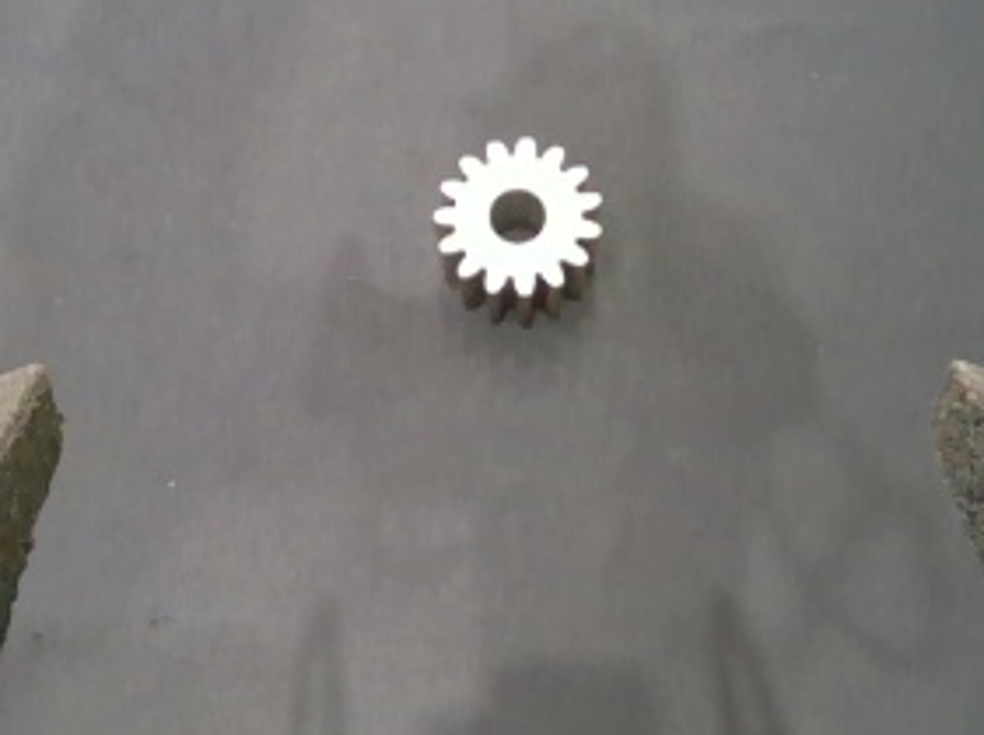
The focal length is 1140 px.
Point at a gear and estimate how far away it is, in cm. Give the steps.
Location: (520, 225)
Endpoints: (494, 319), (537, 146)
Apparent span = sqrt((537 - 494)^2 + (319 - 146)^2) = 178 px
Actual span: about 4.5 cm
Depth = focal length * actual span / apparent span = 1140 * 4.5 / 178 = 28.8 cm
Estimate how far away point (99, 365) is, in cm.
31.9
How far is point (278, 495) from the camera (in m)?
0.308
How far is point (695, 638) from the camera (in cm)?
29.2
